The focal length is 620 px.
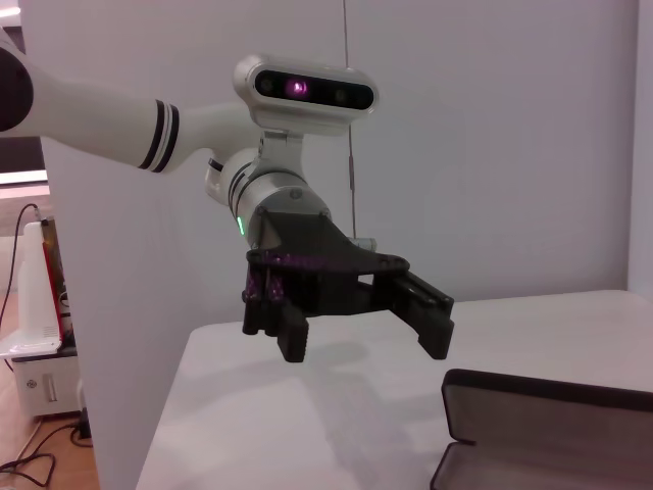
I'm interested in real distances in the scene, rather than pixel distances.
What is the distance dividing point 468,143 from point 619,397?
1.510 ft

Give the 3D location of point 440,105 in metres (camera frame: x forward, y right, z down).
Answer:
(0.787, 0.136, -0.180)

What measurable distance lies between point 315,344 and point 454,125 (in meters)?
0.33

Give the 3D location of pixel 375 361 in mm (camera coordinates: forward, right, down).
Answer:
(658, 46, 122)

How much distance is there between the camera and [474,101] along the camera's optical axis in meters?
0.79

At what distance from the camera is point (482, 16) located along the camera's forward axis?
2.499ft

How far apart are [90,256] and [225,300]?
18.4cm

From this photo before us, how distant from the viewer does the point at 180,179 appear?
31.16 inches

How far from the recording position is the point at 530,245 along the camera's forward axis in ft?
2.77

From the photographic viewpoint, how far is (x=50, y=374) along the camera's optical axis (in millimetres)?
2111

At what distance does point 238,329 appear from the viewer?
772 millimetres

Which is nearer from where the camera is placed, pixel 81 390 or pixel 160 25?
pixel 160 25

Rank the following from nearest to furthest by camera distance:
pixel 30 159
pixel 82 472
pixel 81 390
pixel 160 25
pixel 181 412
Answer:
pixel 181 412
pixel 160 25
pixel 82 472
pixel 81 390
pixel 30 159

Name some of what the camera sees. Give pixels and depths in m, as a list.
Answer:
- case (551, 411): 0.424 m

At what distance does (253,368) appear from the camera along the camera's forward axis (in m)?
0.65

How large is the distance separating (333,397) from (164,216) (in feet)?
1.18

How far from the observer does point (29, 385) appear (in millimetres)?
2116

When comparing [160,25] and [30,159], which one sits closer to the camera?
[160,25]
